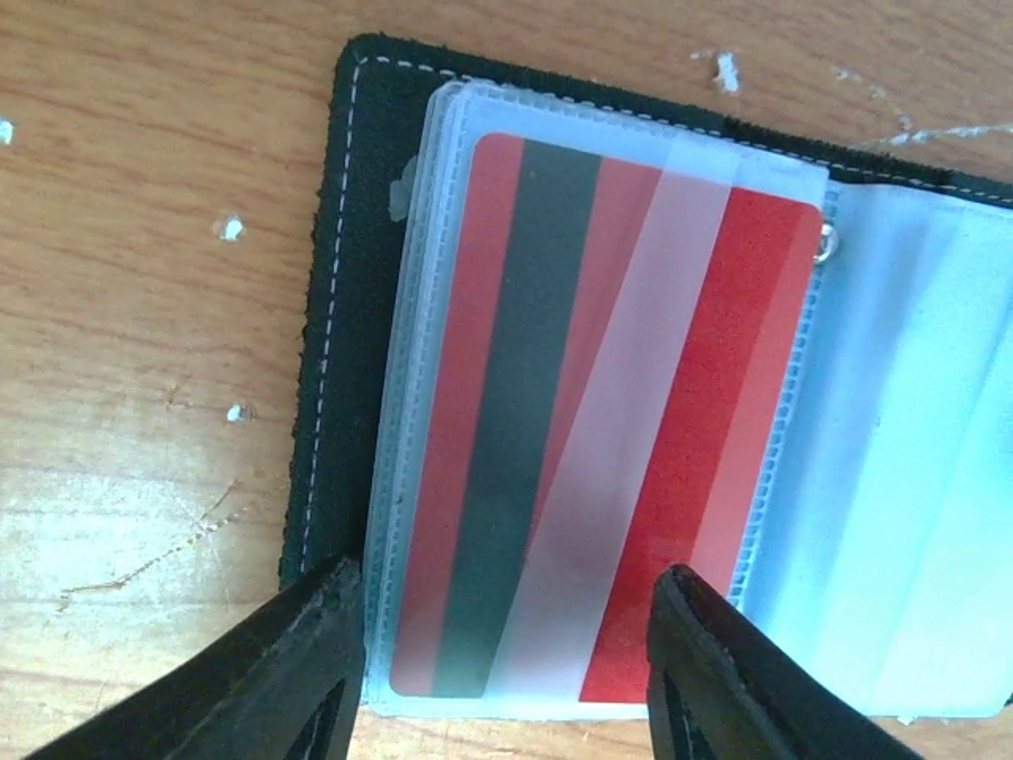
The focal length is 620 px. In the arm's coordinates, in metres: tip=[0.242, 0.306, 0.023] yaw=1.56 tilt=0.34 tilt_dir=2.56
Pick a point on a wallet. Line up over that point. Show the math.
Wallet: pixel (811, 423)
Spot straight below the gripper: (515, 587)
Error right in the image ~ 0.054 m
Error up in the image ~ 0.022 m
Image right, in the arm's axes = (cos(yaw), sin(yaw)) = (cos(1.56), sin(1.56)) = (0.011, 1.000)
Image up, in the arm's axes = (-sin(yaw), cos(yaw)) = (-1.000, 0.011)
Move = error right * image right + error up * image up = 0.054 * (0.011, 1.000) + 0.022 * (-1.000, 0.011) = (-0.021, 0.054) m
Goal = tip + move = (0.242, 0.306) + (-0.021, 0.054) = (0.221, 0.360) m
Length of the move = sqrt((-0.021)**2 + 0.054**2) = 0.058 m
Lined up before the move (within 0.02 m)? 0.058 >= 0.02, so no
